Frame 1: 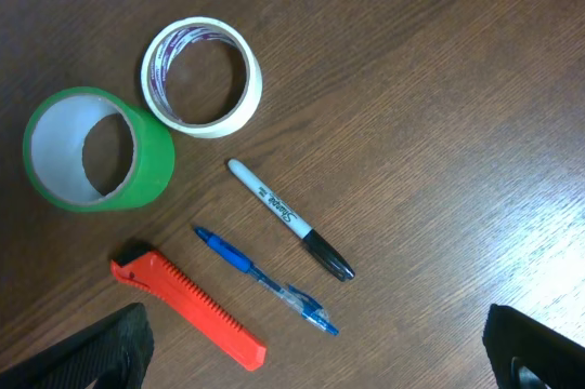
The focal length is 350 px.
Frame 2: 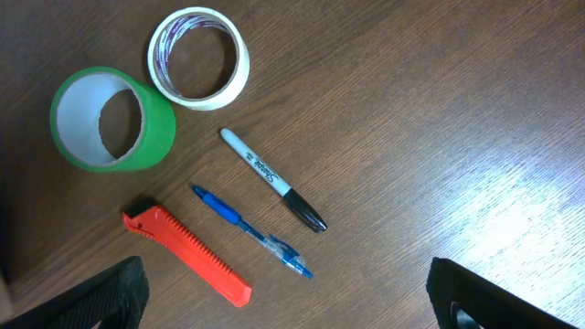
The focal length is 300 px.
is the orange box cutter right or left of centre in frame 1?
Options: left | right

left

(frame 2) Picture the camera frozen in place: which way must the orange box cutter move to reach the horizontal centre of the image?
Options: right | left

right

